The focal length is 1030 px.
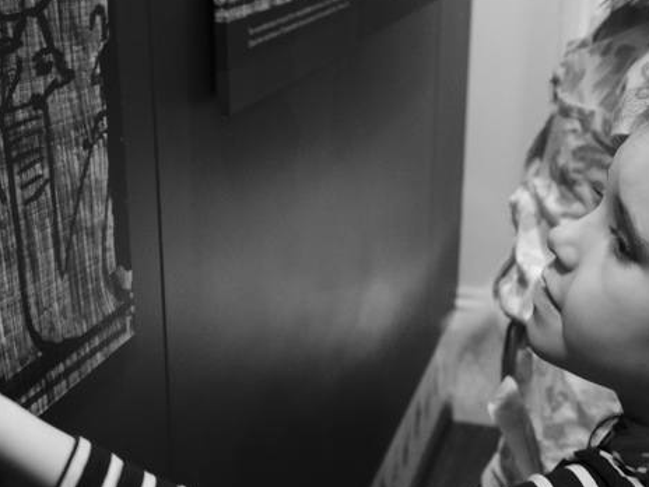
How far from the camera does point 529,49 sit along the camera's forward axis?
9.73 ft

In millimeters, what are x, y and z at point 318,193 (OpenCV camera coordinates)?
(-11, -76, 1580)

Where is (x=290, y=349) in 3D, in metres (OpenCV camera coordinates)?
(-0.05, 0.15, 1.52)

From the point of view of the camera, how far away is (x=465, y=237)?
10.3 ft

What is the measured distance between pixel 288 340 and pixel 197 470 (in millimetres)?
332

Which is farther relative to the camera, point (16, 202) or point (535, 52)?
point (535, 52)

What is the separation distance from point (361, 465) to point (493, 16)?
1468 mm

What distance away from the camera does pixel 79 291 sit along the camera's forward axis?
2.82 ft

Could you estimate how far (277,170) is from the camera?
138 cm

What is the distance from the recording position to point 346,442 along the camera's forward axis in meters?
1.91

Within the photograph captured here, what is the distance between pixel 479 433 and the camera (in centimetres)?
298

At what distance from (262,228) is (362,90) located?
1.67 ft

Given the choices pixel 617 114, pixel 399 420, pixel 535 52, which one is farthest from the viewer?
pixel 535 52

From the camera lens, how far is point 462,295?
10.3 ft

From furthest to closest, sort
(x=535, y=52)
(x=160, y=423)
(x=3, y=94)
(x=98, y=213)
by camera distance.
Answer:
(x=535, y=52)
(x=160, y=423)
(x=98, y=213)
(x=3, y=94)

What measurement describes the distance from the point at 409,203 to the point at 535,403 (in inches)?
30.2

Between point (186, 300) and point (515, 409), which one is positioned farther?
point (515, 409)

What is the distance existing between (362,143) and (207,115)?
0.71m

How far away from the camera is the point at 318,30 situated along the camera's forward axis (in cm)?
140

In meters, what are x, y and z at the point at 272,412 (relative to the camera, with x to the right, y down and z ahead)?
(-0.08, 0.24, 1.46)

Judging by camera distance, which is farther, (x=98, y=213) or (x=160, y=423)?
(x=160, y=423)

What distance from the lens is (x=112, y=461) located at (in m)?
0.75

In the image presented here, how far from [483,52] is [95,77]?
2.28 m
